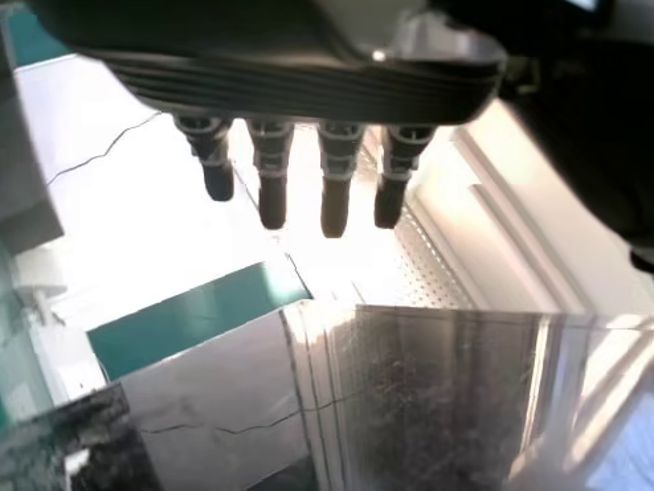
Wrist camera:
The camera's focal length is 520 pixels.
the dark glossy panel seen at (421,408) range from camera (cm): 15.8
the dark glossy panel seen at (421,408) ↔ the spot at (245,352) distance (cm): 14.8
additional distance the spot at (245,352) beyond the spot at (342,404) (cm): 10.4
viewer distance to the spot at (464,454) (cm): 12.5
